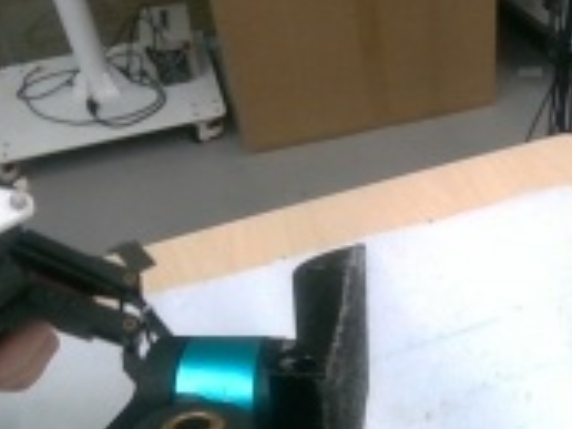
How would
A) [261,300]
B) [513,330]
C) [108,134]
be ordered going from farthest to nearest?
[108,134] → [261,300] → [513,330]

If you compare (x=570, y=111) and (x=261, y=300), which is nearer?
(x=261, y=300)

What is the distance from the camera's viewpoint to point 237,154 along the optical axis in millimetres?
2045

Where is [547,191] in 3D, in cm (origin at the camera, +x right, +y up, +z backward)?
(22.8, 2.1, -61.0)

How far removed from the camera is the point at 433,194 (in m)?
0.664

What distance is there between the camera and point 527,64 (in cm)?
225.1

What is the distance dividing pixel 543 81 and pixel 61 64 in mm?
1540

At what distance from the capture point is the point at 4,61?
2605 mm

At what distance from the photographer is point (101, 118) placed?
7.093ft

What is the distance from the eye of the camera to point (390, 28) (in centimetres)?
193.1

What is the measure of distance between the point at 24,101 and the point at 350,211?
1.892 meters

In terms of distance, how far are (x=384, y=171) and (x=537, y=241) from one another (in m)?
1.319

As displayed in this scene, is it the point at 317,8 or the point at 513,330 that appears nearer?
the point at 513,330

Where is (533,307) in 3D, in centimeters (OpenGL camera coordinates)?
(17.8, -6.6, -49.6)

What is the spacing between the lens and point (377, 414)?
446 mm

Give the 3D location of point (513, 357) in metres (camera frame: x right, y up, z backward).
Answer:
(0.153, -0.095, -0.462)

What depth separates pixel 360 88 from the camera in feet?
6.549

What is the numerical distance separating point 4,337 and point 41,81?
2.225 metres

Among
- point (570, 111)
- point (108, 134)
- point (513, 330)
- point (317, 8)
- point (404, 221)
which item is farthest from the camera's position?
point (108, 134)

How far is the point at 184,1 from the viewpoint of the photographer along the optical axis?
252.3 cm

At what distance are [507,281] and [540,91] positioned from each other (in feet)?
5.694

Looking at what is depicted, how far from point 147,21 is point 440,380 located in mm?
2093

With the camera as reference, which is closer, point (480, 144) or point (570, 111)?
point (570, 111)
